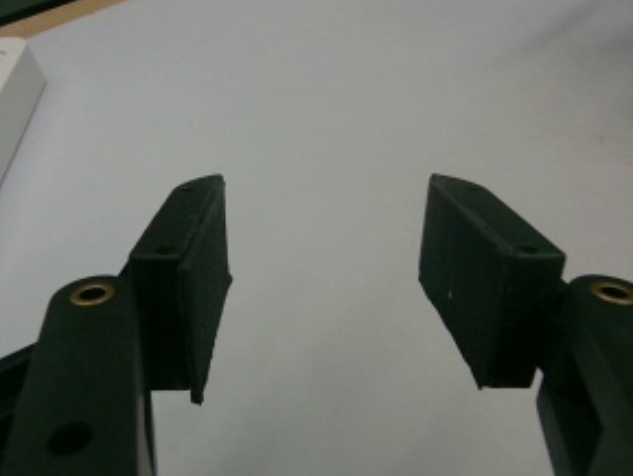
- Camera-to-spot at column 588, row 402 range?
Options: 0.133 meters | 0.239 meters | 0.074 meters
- 0.074 meters
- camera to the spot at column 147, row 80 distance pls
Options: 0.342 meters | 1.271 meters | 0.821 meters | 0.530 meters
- 0.342 meters
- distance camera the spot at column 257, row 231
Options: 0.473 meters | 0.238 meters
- 0.238 meters
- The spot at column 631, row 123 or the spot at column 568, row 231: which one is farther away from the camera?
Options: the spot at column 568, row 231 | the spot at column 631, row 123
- the spot at column 631, row 123
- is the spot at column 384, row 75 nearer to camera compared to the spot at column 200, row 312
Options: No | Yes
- No
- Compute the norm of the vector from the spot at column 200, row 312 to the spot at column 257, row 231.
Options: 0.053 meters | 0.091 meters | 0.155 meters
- 0.155 meters
